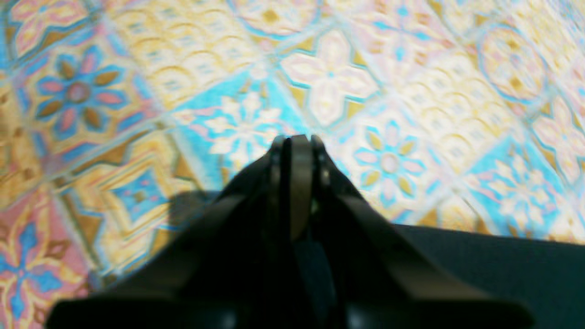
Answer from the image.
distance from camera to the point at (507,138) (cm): 22.8
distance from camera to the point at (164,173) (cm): 18.0
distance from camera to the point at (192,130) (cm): 19.0
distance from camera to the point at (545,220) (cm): 21.7
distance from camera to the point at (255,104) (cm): 20.1
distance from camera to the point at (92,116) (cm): 18.2
